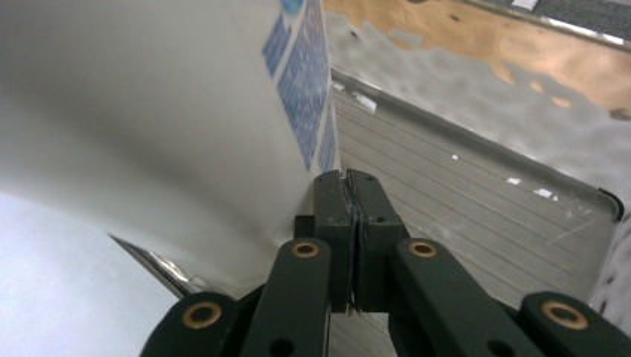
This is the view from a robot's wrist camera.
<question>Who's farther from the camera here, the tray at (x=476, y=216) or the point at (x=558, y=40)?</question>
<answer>Looks like the tray at (x=476, y=216).</answer>
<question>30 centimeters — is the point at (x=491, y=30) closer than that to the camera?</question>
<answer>Yes.</answer>
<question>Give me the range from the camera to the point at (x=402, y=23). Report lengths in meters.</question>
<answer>0.159 meters from the camera.</answer>
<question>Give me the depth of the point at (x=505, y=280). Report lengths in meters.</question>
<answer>0.151 meters.</answer>
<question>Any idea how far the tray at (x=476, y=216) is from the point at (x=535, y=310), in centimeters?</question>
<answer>Looks like 12.0 centimeters.</answer>
